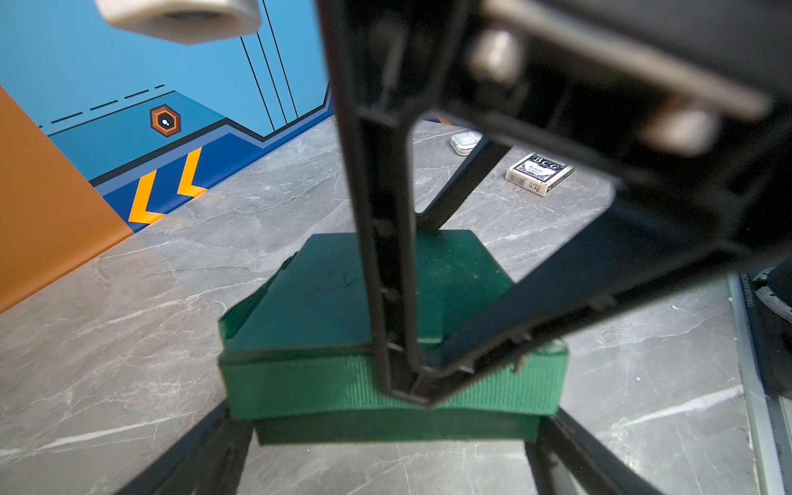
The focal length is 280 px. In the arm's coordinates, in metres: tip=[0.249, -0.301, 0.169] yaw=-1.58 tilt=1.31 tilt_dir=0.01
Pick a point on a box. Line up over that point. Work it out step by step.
Box: pixel (537, 172)
Spot straight below the gripper: (388, 399)
Offset right in the picture ≈ 0.221 m
Offset up in the picture ≈ 0.342 m
Picture right, in the arm's axes = (cos(yaw), sin(yaw)) = (cos(-1.58), sin(-1.58)) = (-0.009, -1.000)
Picture up, in the arm's axes = (-sin(yaw), cos(yaw)) = (1.000, -0.009)
Move = offset right × picture right + offset up × picture up = 0.221 × (-0.009, -1.000) + 0.342 × (1.000, -0.009) = (0.340, -0.224) m
Target = tip + move = (0.249, -0.301) + (0.340, -0.224) = (0.589, -0.525) m
Length of the move = √(0.340² + (-0.224)²) = 0.407 m
Lined up already (within 0.02 m)? 0.407 ≥ 0.02, so no
